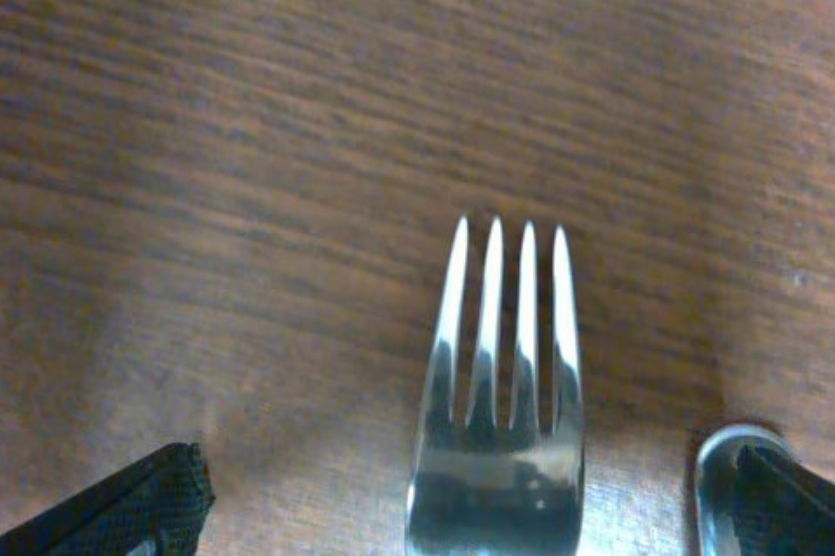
Which way should you move, and how far in each direction, so you point directly at the fork?
0.6 cm right, 0.2 cm down.
Depth to the fork, please.
(A) 72.7 cm
(B) 36.8 cm
(C) 9.4 cm
(D) 18.6 cm
C
